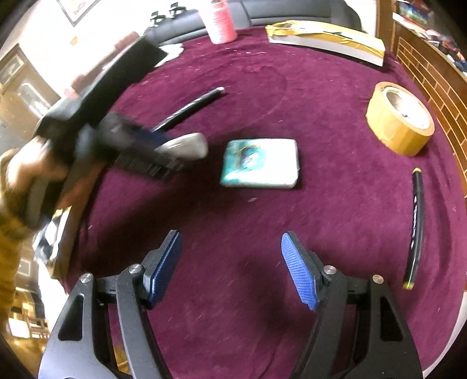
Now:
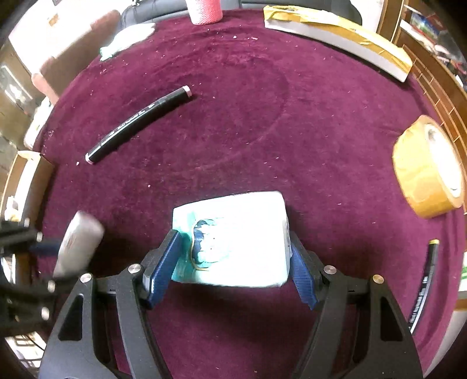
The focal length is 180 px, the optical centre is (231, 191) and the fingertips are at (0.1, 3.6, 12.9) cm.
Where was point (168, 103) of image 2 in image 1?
[210, 97]
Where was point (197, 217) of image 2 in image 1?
[245, 145]
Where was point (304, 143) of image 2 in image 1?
[298, 112]
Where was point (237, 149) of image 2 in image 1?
[256, 118]
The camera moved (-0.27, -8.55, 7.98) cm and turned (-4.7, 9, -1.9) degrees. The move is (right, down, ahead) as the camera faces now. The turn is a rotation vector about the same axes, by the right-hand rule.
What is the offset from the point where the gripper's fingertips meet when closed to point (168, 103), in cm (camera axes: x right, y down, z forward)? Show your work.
Same point in image 1: (210, 97)
Lens distortion: too large to triangulate
Depth ≈ 17.0 cm
Right of the camera ≈ -6.8 cm
Down from the camera ≈ -9.5 cm
Offset = (right, down, depth) - fingertips = (-6.8, -9.5, 17.0) - (0.1, 3.6, 12.9) = (-6.9, -13.1, 4.1) cm
Would the fingertips close on that exact spot? no
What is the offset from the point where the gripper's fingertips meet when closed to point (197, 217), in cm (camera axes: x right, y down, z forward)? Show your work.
Same point in image 1: (245, 145)
Lens distortion: small
Without the rotation = (245, 145) rotated by (4.7, -9, 1.9) degrees = (218, 129)
Shift in y = 129 - 217 = -88 px
Pixels from centre = 129 - 191 = -62 px
Depth = (focal length * move down - pixels from centre * move ahead) / shift = (180 * (-8.55) - (-62) * 7.98) / (-88) = (-1539 - (-494.76)) / (-88) = -1044.24 / (-88) = 11.9 cm
Right of the camera = (x - centre x) * depth / focal length = (197 - 231) * 11.9 / 180 = -2.2 cm
Down from the camera = (y - centre y) * depth / focal length = (217 - 191) * 11.9 / 180 = 1.7 cm
Offset = (right, down, depth) - fingertips = (-2.2, 1.7, 11.9) - (0.1, 3.6, 12.9) = (-2.3, -1.9, -1.0) cm
Would the fingertips close on that exact spot? no
